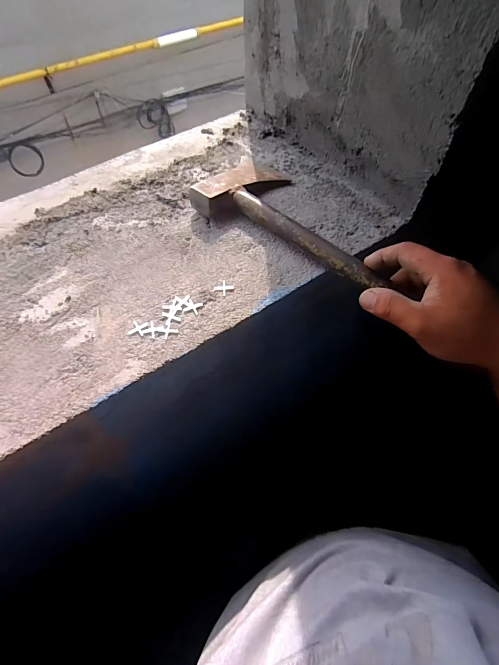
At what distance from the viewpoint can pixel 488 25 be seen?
318mm

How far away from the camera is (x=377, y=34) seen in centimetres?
39.7

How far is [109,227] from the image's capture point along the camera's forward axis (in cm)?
49.8

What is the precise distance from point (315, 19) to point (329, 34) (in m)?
0.028

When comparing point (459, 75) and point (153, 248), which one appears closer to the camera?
point (459, 75)

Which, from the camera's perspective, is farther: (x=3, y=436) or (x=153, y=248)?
(x=153, y=248)

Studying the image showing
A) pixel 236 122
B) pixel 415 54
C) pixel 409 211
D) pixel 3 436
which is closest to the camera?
pixel 3 436

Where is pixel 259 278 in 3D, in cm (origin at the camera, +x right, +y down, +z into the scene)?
(1.2, -6.3, 44.0)

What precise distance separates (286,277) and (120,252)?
0.685 ft

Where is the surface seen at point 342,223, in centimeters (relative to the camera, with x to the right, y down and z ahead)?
(12.1, -14.2, 48.9)

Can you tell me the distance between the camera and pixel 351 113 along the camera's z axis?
1.568 ft

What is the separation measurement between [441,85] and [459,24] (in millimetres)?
48

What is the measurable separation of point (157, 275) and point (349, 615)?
1.300 ft

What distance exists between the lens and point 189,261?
45.9cm

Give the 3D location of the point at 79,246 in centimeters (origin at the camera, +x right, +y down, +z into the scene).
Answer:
(-21.7, -10.9, 47.9)

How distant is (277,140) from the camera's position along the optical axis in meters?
0.596

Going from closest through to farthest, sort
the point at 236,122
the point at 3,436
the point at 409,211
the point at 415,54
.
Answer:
the point at 3,436 < the point at 415,54 < the point at 409,211 < the point at 236,122

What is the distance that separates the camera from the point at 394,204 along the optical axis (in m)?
0.491

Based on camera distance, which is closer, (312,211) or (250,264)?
(250,264)

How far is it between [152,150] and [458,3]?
0.422 metres

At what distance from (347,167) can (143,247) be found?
306 mm

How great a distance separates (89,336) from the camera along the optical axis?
40.0 cm

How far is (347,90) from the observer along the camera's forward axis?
0.466 metres
